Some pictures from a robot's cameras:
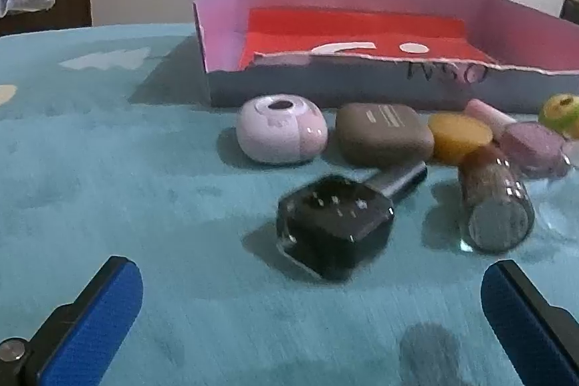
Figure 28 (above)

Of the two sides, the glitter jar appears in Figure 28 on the right.
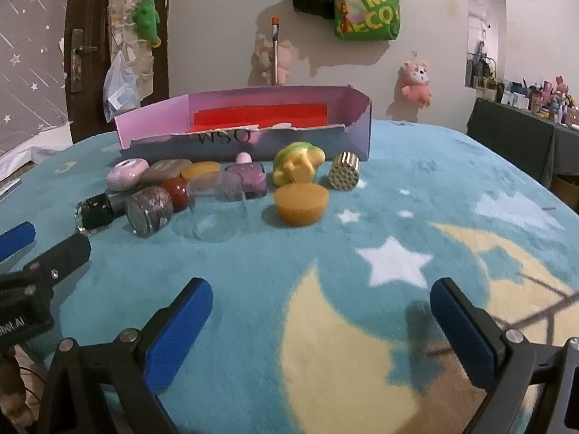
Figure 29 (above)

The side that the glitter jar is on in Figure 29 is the left.
